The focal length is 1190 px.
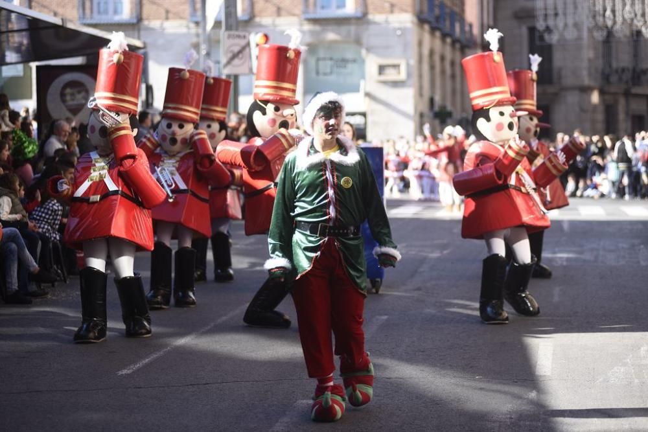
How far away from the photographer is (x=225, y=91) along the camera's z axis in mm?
11836

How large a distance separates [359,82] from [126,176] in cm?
3171

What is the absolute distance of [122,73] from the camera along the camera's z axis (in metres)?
9.02

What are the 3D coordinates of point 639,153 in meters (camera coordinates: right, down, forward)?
(8.17, -1.61, 30.88)

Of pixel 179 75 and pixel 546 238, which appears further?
pixel 546 238

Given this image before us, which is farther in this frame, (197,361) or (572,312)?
(572,312)

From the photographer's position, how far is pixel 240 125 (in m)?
21.2

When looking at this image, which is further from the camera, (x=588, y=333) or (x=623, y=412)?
(x=588, y=333)

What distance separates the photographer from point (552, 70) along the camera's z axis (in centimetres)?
6150

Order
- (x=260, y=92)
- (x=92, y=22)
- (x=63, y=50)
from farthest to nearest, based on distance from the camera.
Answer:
(x=92, y=22), (x=63, y=50), (x=260, y=92)

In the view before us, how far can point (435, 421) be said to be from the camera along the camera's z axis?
6539 mm

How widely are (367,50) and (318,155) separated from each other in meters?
33.5

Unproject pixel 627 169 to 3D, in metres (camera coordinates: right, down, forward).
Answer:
(7.95, -1.22, 31.19)

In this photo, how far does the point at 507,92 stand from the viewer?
10.1 metres

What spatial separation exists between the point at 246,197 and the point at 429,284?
297 cm

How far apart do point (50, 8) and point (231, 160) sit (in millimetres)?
32276

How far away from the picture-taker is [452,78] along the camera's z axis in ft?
165

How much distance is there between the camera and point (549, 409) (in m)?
6.78

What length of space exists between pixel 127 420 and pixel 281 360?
1.89 meters

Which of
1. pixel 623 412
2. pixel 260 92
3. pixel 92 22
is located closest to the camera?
pixel 623 412

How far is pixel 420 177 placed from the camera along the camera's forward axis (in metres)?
31.9

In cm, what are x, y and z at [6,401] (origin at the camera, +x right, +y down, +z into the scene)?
(-191, 112, 716)

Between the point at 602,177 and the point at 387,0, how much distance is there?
10.8 meters
